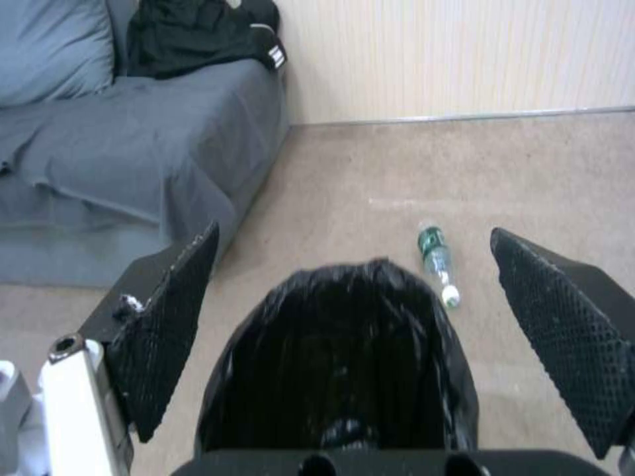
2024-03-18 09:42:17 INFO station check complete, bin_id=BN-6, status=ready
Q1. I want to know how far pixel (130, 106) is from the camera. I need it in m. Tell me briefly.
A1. The distance from the camera to pixel (130, 106) is 0.845m.

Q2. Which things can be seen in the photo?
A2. Couch, pillow, dark clothing, plastic bottle, black bag, gripper fingers, carpet, wall

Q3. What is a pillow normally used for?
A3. A pillow is normally used to support the head or back while resting.

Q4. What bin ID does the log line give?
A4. The log line gives the bin ID as BN-6.

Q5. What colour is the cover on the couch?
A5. The cover on the couch is grey.

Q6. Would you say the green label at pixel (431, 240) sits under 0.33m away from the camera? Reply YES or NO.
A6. NO

